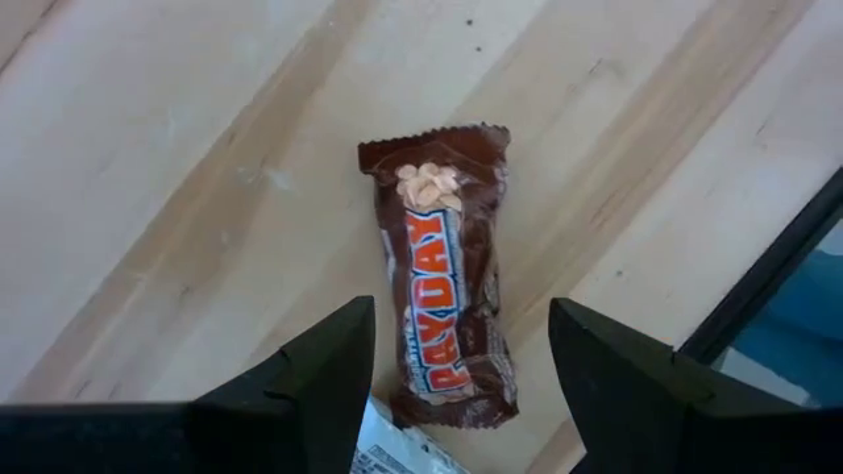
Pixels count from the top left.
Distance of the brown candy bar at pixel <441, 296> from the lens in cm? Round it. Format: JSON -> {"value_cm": 12}
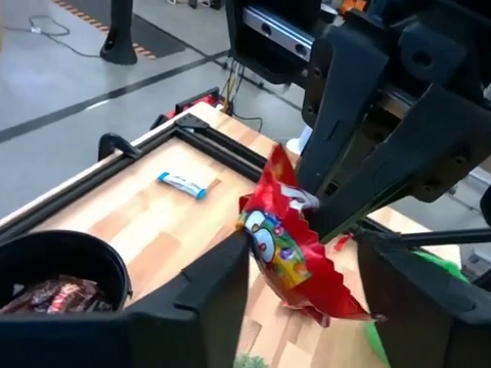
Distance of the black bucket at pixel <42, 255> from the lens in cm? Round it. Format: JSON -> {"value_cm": 37}
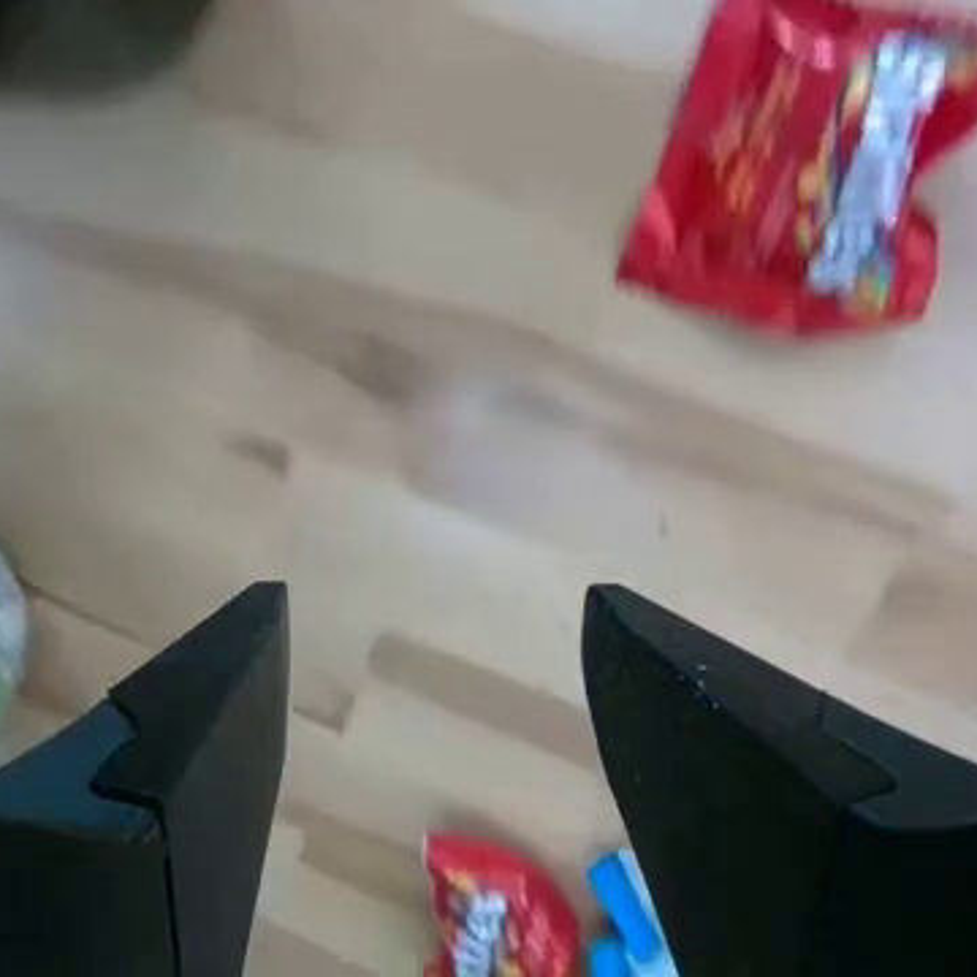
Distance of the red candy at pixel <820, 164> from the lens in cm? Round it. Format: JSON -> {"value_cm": 21}
